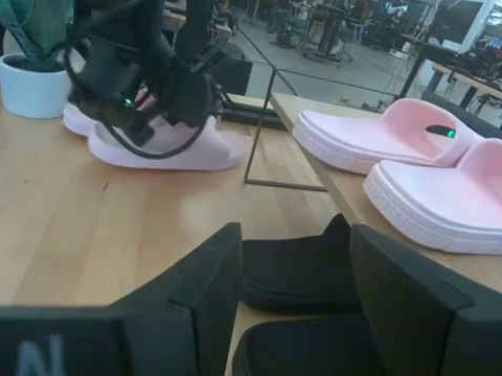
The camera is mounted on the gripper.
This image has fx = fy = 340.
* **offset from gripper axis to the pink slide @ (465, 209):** 14.7 cm to the right / 5.2 cm down
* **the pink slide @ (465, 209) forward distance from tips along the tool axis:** 14.4 cm
